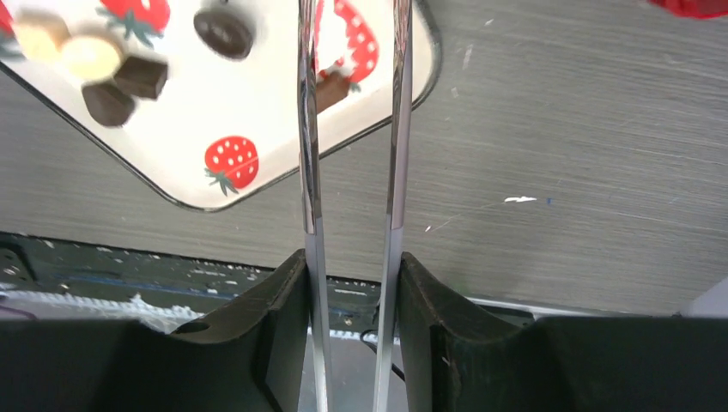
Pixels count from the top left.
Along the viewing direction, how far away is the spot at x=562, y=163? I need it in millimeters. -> about 318 mm
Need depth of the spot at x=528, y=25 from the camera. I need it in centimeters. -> about 24.4 cm
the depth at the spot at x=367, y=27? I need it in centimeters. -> about 24.2 cm
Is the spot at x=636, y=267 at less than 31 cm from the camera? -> nope
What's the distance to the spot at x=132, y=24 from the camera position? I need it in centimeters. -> about 24.5 cm
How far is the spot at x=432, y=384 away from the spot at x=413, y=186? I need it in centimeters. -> about 27.6 cm
